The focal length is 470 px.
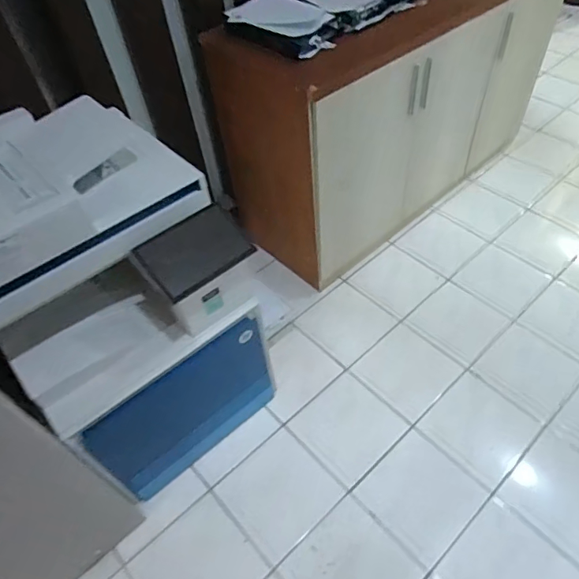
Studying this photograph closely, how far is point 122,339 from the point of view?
121.2 cm

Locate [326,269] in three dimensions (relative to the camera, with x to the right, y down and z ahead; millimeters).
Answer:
(152, -80, 1865)

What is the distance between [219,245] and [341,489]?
86.5 cm

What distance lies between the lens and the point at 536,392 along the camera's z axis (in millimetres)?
1569

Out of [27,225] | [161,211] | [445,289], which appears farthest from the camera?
[445,289]

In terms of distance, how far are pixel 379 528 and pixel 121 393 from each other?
0.841 metres

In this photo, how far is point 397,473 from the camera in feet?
4.781

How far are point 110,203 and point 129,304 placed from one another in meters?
0.318

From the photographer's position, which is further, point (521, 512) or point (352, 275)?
point (352, 275)

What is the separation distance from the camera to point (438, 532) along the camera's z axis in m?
1.318

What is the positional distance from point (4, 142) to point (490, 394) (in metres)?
1.649

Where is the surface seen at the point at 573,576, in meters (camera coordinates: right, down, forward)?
(0.776, 0.784, 1.211)

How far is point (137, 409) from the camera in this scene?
1211 mm

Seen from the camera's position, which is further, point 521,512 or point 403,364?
point 403,364

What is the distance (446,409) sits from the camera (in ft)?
5.218

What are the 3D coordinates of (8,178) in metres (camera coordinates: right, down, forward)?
(-0.639, -0.251, 1.099)

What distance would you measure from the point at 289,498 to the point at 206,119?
145.7 cm

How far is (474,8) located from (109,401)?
69.64 inches

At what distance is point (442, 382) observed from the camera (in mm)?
1680

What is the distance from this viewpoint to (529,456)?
1.407m

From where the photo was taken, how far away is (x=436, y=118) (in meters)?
1.841

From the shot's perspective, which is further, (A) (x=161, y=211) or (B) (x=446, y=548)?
(B) (x=446, y=548)

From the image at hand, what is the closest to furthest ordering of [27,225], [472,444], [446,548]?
[27,225]
[446,548]
[472,444]
